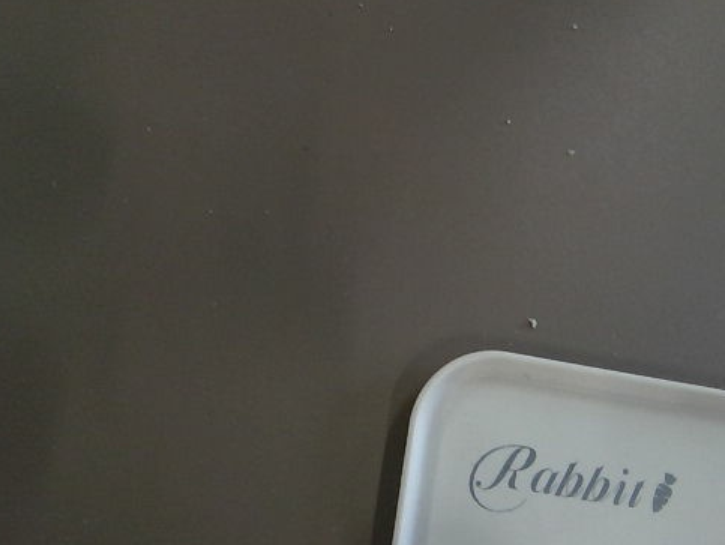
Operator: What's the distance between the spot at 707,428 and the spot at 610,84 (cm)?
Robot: Just about 16.1 cm.
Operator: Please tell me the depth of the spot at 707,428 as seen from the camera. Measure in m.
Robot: It's roughly 0.292 m from the lens.
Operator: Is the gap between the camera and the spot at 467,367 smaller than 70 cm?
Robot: Yep
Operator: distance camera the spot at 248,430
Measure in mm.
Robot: Around 278 mm.
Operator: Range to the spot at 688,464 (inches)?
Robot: Somewhere near 11.3 in.
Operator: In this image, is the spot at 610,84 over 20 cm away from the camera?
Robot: Yep
